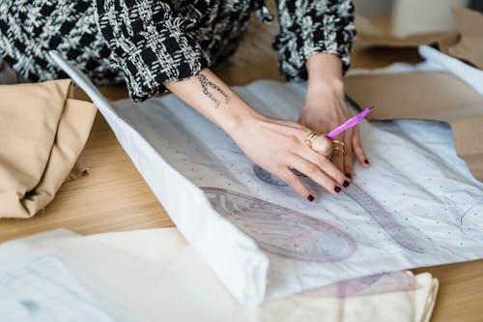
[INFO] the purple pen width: 1 cm
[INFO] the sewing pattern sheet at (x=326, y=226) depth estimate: 133 cm
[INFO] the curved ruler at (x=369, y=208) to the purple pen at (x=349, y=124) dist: 13 cm
